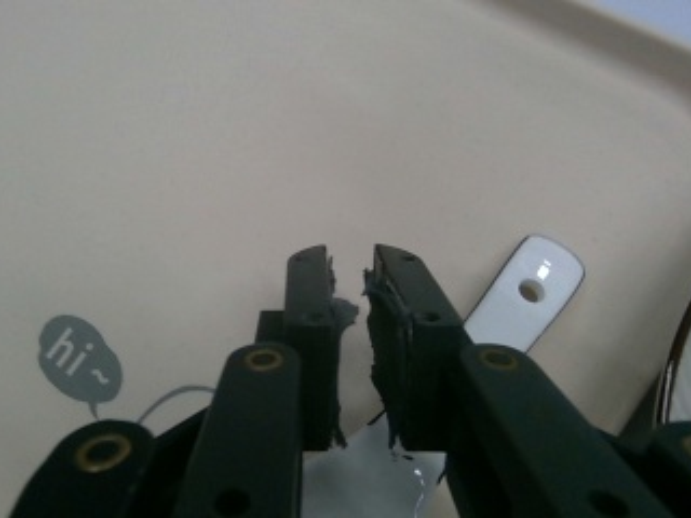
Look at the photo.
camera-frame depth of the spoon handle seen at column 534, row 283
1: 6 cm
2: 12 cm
2: 12 cm
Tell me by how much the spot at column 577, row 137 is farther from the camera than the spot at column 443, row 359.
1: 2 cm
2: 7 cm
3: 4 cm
2: 7 cm
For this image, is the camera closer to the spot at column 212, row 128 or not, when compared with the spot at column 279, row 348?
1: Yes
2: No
2: No
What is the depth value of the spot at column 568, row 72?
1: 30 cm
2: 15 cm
2: 15 cm
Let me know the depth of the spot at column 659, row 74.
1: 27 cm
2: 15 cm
2: 15 cm
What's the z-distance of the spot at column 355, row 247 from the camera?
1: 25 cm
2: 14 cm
2: 14 cm
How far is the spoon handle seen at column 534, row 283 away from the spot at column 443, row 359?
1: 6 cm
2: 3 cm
1: 6 cm
